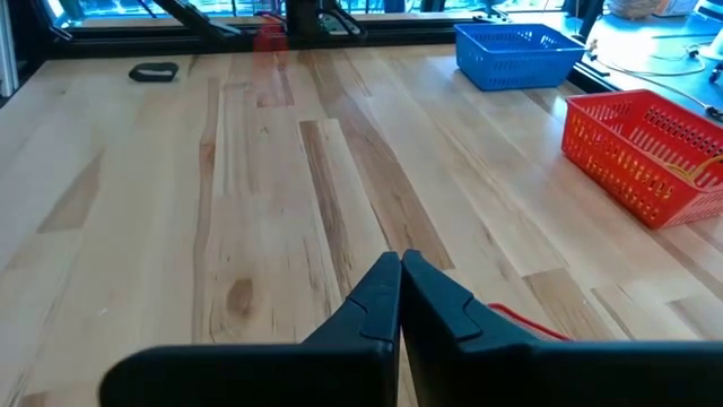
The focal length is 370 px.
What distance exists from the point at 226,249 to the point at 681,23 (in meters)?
5.01

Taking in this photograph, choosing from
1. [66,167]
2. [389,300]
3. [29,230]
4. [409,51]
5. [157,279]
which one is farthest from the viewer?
[409,51]

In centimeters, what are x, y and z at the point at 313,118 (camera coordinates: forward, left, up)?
(42.3, 6.4, 9.9)

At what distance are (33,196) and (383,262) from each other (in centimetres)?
35.2

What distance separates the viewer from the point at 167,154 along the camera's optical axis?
1.168 ft

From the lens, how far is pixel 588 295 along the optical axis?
0.26 metres

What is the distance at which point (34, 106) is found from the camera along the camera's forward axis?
406 millimetres

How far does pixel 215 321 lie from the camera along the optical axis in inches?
9.03

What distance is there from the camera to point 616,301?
0.26 meters

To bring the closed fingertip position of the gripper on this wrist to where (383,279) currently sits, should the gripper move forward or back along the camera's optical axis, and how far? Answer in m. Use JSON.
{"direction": "back", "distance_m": 0.026}

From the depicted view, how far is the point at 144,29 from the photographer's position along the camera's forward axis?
54.5 centimetres

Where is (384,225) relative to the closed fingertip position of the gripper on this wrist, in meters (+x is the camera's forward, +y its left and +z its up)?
(0.192, -0.002, 0.001)

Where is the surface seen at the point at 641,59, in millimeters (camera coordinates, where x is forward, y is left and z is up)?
(3046, -2275, 1210)

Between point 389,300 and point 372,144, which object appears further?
point 372,144

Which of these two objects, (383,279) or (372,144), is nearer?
(383,279)

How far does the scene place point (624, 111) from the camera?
0.40 m

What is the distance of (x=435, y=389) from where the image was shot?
70 mm

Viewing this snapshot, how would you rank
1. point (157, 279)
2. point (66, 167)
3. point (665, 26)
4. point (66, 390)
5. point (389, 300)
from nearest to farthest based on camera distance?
point (389, 300), point (66, 390), point (157, 279), point (66, 167), point (665, 26)

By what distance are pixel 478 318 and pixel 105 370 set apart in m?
0.23

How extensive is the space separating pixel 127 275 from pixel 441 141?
0.31 metres

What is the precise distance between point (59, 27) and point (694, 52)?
14.152 feet

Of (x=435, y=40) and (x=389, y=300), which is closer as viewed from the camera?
(x=389, y=300)

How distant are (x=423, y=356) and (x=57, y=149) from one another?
0.42 meters

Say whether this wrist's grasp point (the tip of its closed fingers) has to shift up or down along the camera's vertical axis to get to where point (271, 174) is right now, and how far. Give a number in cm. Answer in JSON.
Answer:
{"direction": "up", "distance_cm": 4.6}

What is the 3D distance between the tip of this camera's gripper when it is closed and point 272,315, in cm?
15.5

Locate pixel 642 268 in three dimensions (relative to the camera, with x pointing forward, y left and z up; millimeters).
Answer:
(282, -212, -50)

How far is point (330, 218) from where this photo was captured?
0.994ft
